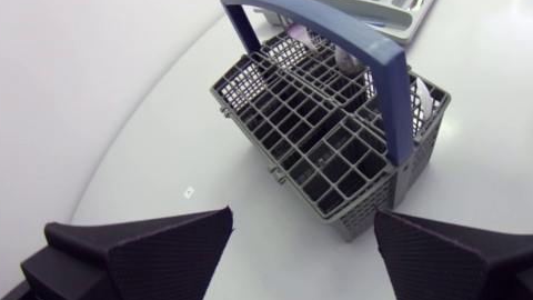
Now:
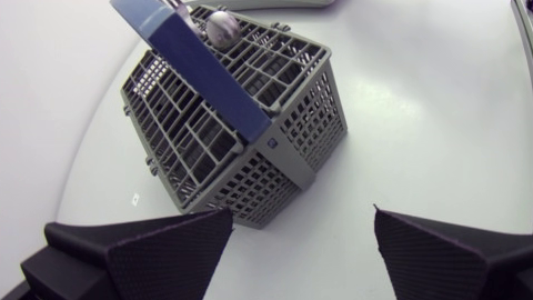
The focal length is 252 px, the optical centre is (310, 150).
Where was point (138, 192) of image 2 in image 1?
[192, 185]
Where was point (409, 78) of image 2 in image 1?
[468, 125]
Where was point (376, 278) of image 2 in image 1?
hidden
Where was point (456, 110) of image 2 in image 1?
[503, 160]
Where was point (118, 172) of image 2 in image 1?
[170, 161]
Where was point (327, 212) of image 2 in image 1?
hidden
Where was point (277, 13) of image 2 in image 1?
hidden
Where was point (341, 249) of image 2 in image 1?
hidden
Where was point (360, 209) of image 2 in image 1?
hidden
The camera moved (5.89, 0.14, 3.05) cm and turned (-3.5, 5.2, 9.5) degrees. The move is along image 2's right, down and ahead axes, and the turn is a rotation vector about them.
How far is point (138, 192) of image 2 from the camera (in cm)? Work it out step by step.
In image 1: (192, 185)
Lens distortion: too large to triangulate
Depth by eye: about 32.2 cm
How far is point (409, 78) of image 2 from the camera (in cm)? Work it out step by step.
In image 1: (468, 125)
Lens distortion: too large to triangulate
Depth by eye: about 27.5 cm
